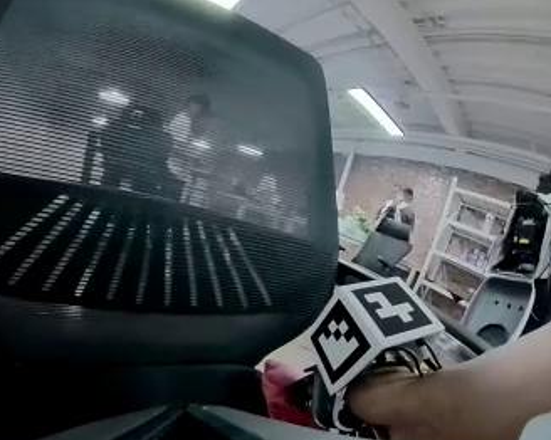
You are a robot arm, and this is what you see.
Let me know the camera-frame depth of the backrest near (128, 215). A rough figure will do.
8 in.
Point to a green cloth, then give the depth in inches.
I'd need a view that shows the green cloth, and this one doesn't.
